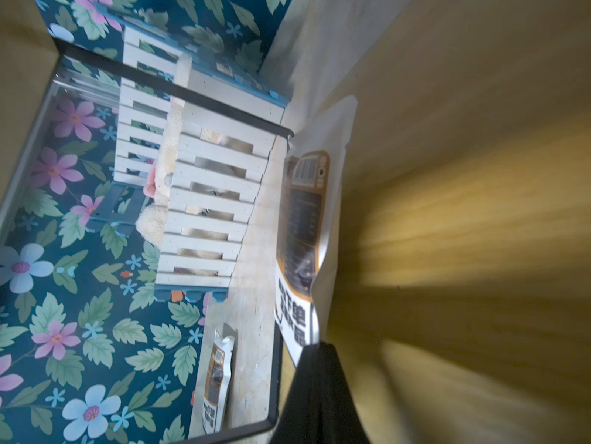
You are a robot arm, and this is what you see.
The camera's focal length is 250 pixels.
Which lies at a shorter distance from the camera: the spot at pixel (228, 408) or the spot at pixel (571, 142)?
The spot at pixel (571, 142).
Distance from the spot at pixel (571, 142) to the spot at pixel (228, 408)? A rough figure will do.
338 mm.
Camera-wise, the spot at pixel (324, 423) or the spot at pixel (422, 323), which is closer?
The spot at pixel (324, 423).
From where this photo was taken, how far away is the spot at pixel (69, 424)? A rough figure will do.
537 mm.
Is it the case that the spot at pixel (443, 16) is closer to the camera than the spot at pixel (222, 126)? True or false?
True.
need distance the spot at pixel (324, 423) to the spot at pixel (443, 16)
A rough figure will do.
135 mm.
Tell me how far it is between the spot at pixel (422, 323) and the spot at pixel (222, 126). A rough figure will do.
255 mm.
